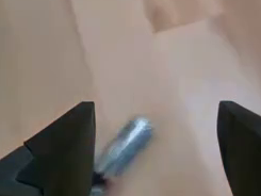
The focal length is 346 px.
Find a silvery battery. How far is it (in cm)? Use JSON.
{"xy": [123, 147], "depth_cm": 17.4}
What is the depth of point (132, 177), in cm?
17.3
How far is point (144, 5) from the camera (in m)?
0.215
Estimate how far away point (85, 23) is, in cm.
21.6
